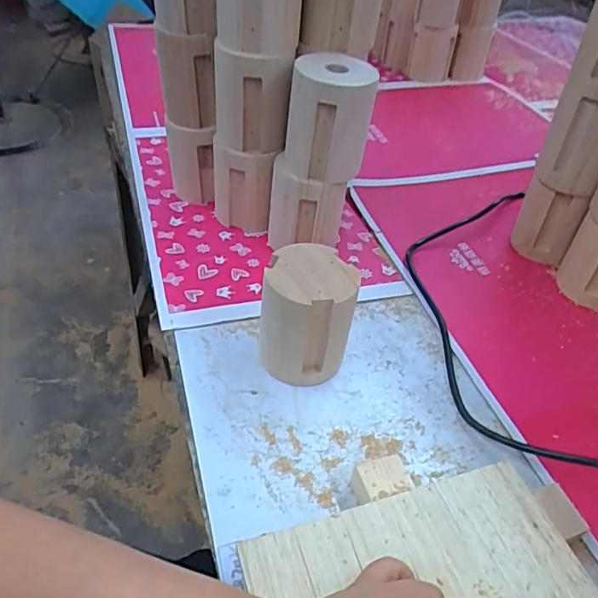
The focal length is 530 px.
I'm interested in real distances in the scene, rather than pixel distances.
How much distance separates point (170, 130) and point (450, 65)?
28.04 inches

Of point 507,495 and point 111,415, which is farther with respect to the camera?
point 111,415

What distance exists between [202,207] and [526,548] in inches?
19.59

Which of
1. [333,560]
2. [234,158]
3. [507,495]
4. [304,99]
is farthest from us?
[234,158]

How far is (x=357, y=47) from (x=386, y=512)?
0.453 meters

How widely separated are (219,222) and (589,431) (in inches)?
17.51

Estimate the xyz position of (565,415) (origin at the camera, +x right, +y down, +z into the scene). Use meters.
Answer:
(0.240, 0.105, 0.478)

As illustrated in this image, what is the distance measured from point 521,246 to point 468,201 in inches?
5.04

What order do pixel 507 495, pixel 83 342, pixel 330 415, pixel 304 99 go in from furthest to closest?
pixel 83 342, pixel 304 99, pixel 330 415, pixel 507 495

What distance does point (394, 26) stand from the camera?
1.120 metres

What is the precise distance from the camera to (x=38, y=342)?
136.8 cm

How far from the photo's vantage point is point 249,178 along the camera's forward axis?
23.40 inches

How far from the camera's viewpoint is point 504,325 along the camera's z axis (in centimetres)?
56.3

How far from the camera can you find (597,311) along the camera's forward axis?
1.924 ft

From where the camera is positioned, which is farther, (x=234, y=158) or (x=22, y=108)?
(x=22, y=108)

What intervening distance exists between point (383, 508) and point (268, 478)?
0.092 m

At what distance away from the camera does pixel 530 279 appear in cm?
62.2

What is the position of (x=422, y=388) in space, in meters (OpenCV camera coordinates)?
(0.113, 0.082, 0.488)

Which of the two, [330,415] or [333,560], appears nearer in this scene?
[333,560]

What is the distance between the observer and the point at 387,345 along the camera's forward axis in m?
0.524

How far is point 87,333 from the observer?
4.616 ft

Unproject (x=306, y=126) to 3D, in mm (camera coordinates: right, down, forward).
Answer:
(8, -171, 530)

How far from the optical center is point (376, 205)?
2.347 ft
